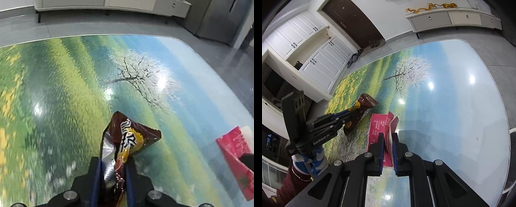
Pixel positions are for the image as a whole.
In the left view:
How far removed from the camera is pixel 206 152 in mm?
188

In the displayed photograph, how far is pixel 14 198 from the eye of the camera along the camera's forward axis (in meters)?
0.102

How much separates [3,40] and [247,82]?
2504mm

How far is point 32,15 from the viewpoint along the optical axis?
1.384 metres

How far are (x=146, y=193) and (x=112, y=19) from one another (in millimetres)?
1817

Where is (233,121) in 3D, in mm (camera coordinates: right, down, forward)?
(175, 26, 245)

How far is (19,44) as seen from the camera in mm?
232

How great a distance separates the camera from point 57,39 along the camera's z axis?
26.4cm

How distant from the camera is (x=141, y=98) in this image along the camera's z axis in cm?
21.7

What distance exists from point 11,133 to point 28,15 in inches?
69.62

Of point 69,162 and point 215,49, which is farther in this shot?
point 215,49

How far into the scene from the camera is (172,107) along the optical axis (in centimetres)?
22.4

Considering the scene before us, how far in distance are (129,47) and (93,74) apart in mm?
109

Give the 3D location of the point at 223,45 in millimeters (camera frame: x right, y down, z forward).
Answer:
(1525, -926, 2336)

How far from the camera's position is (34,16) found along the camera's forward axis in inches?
53.82

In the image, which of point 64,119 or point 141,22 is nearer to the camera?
point 64,119

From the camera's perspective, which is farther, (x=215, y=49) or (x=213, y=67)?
(x=215, y=49)
